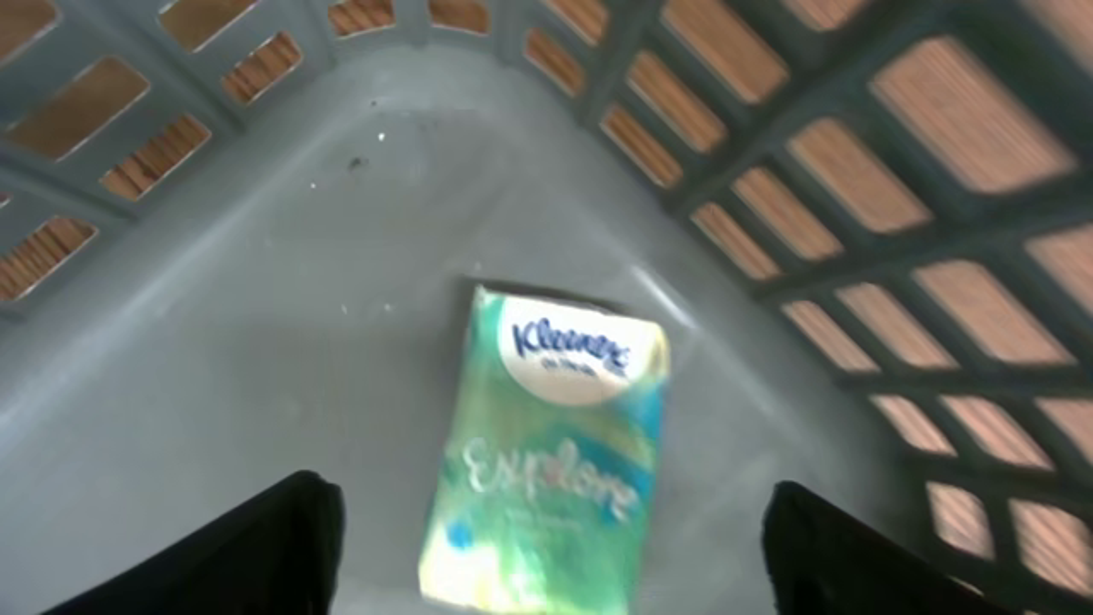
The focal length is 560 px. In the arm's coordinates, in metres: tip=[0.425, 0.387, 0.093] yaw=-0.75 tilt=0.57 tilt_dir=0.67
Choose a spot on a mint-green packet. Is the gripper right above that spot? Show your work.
Mint-green packet: at (533, 383)
Spot straight below the gripper: (528, 463)
Gap right in the picture ≈ 0.001 m
Gap up in the picture ≈ 0.019 m
Picture right, in the arm's axes = (cos(yaw), sin(yaw)) = (cos(-0.75), sin(-0.75)) = (0.732, -0.682)
Picture up, in the arm's axes = (-sin(yaw), cos(yaw)) = (0.682, 0.732)
Move = gap right * picture right + gap up * picture up = 0.001 * (0.732, -0.682) + 0.019 * (0.682, 0.732) = (0.014, 0.013) m
New position = tip + move = (0.425, 0.387) + (0.014, 0.013) = (0.439, 0.400) m
Length of the move = sqrt(0.014^2 + 0.013^2) = 0.019 m
Lined up (within 0.02 m)? 0.019 < 0.02, so yes
